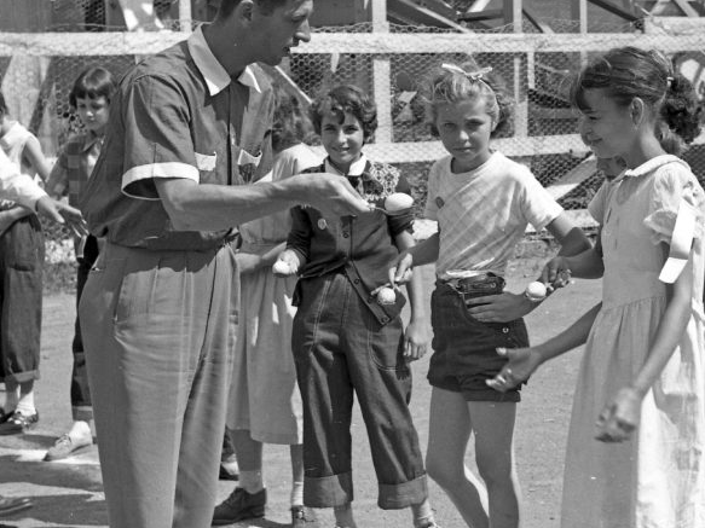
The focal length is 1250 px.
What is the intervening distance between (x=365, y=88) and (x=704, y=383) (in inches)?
325

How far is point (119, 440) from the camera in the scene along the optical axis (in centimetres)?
337

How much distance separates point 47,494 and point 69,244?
17.9ft

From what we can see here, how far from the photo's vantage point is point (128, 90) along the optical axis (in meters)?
3.23

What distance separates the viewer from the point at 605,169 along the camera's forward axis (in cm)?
440

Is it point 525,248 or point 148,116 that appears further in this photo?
point 525,248

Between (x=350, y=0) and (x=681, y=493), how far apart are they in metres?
10.8

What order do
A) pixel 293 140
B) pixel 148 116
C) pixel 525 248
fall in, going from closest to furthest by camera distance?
pixel 148 116, pixel 293 140, pixel 525 248

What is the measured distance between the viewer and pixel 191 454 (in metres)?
3.55

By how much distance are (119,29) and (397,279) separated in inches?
409

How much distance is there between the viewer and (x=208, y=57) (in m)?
3.32

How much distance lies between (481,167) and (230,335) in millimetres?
1198

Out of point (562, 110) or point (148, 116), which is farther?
point (562, 110)

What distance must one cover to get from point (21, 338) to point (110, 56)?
4.28 meters

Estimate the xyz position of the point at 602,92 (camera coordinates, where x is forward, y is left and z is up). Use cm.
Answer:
(340, -68, 47)

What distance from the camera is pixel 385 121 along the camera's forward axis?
1149 cm

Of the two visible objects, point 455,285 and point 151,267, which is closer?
point 151,267

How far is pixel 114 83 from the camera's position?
6.24m

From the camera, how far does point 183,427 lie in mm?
3531

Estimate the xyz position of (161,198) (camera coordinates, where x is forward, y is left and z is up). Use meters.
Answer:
(3.15, 0.49, 0.17)

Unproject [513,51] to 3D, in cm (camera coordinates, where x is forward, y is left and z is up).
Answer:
(1199, -155, 205)

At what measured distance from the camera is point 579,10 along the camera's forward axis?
619 inches

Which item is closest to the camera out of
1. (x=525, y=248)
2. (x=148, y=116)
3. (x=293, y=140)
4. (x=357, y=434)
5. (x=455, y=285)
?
(x=148, y=116)
